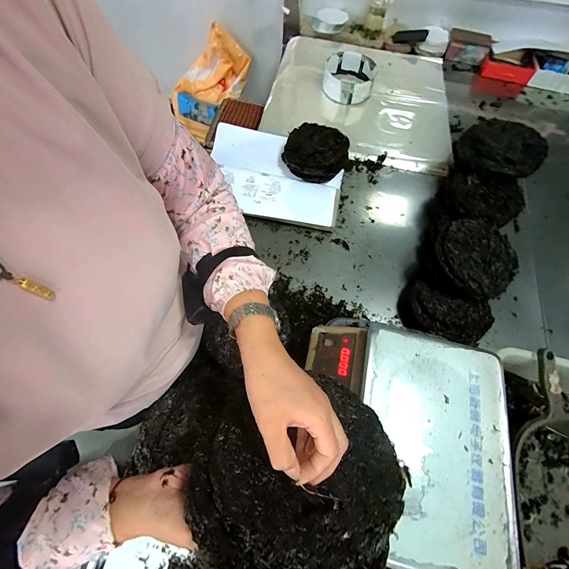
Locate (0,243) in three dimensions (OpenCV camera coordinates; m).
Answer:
(-0.162, -0.024, 0.162)

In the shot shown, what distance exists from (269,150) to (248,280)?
2.858 ft

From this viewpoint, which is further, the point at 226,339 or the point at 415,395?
the point at 226,339

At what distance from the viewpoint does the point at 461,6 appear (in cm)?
122.9

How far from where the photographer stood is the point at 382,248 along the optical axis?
922 mm

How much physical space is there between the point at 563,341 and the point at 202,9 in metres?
2.113

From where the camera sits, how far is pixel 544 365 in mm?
523

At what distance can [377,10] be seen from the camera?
1262 mm

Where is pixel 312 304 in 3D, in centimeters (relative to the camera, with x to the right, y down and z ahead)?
(8.1, 5.9, 81.8)

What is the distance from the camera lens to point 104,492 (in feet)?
0.970

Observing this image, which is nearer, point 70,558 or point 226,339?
point 70,558

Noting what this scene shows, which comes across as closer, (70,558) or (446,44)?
(70,558)

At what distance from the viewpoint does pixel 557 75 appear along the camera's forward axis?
1287 millimetres

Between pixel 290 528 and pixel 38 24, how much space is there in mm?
401

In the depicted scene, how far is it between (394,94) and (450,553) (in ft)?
4.834

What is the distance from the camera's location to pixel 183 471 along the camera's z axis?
1.065 ft

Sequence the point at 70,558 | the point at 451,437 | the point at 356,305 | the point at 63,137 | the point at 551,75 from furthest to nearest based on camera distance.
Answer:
1. the point at 551,75
2. the point at 356,305
3. the point at 451,437
4. the point at 70,558
5. the point at 63,137

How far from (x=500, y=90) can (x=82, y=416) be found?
74.97 inches

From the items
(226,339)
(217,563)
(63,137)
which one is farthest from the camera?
(226,339)

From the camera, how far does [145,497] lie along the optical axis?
297mm

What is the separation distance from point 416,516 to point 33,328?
1.633ft

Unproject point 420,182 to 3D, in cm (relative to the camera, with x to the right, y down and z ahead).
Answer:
(50.9, -38.2, 106.3)

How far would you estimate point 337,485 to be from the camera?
0.941 feet
